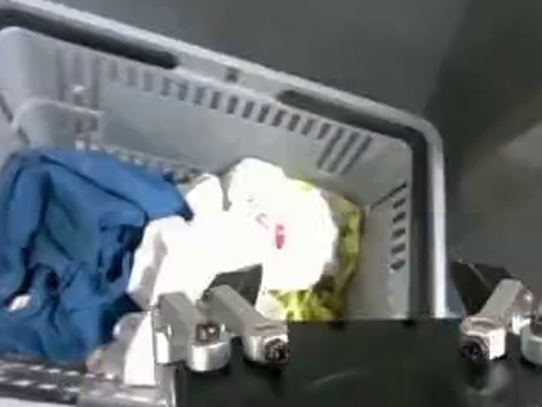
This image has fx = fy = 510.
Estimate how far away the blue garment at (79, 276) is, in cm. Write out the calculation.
Actual span ~ 20.3 cm
Opposite edges: (70, 361), (94, 151)
Span in pixels = sqrt((94 - 70)**2 + (361 - 151)**2) = 211 px
Depth = focal length * actual span / span in pixels = 510 * 20.3 / 211 = 49.1 cm
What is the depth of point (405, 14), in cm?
97.7
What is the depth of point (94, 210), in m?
0.470
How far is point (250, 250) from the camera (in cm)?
52.0
